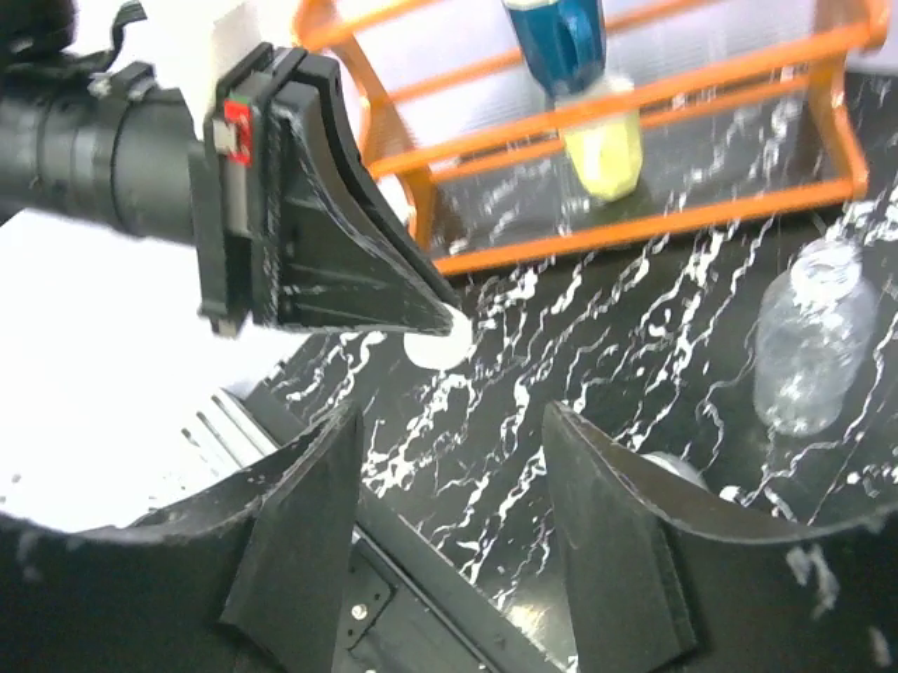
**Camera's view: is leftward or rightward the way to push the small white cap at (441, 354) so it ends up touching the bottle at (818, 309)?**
rightward

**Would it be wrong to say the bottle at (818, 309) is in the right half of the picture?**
no

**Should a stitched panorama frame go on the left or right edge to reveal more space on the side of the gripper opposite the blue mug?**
left

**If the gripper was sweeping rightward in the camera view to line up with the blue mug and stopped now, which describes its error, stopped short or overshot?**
stopped short

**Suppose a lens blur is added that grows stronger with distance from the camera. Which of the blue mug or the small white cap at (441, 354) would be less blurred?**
the small white cap

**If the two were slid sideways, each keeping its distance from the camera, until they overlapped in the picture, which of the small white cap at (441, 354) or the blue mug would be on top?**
the small white cap

